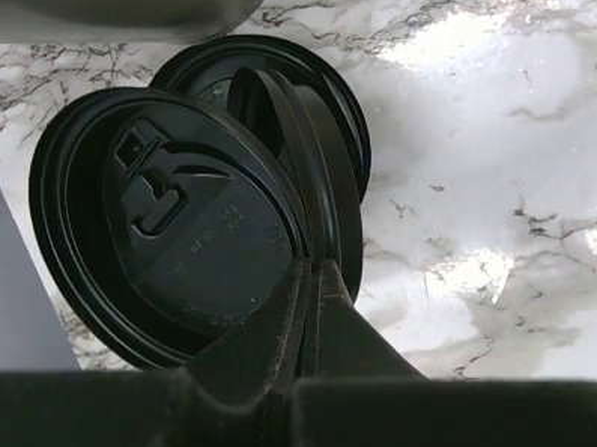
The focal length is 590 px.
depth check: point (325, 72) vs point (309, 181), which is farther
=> point (325, 72)
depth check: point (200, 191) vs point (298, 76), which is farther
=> point (298, 76)
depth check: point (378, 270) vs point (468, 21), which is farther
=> point (378, 270)
